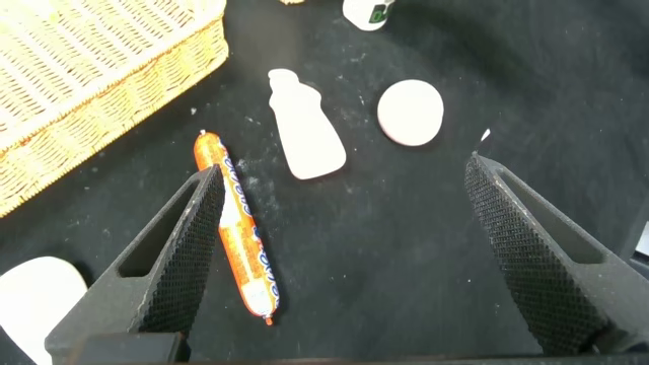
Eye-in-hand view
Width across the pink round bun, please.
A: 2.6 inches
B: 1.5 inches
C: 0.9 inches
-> A: 2.6 inches
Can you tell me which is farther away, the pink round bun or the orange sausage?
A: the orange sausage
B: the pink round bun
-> B: the pink round bun
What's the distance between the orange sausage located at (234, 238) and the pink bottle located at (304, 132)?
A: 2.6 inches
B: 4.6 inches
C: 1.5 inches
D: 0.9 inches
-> B: 4.6 inches
